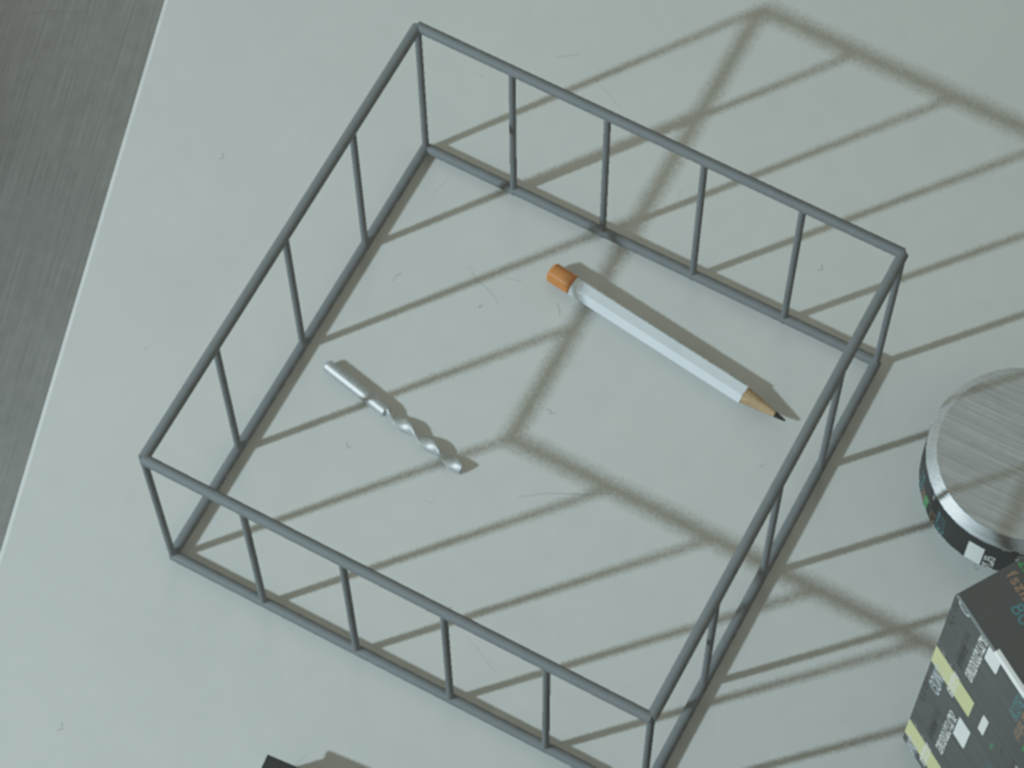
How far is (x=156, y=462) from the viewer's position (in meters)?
1.213

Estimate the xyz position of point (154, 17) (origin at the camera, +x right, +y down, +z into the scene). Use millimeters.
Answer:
(-274, -281, 2340)

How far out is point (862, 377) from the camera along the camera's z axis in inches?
52.96

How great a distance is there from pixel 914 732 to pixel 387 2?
427 millimetres

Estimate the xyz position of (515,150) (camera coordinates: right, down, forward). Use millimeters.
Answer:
(2, -103, 1349)

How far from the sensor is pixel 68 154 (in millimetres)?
2293

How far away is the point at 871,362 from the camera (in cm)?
134.8

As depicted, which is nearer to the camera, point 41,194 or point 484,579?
point 484,579

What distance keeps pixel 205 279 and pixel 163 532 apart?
0.455 feet

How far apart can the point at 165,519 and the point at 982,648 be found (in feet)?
1.167

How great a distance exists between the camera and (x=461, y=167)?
54.67 inches

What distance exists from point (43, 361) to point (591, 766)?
1.036 meters

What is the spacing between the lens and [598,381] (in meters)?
1.350

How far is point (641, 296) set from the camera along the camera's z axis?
1367mm

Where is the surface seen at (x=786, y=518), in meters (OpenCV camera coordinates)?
(0.118, 0.058, 1.319)

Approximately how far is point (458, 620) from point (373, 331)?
21.3cm

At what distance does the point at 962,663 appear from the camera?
1.154 meters

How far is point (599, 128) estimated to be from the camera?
1.401 m

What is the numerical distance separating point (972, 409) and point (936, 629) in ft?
0.312

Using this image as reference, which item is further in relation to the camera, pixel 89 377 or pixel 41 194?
pixel 41 194
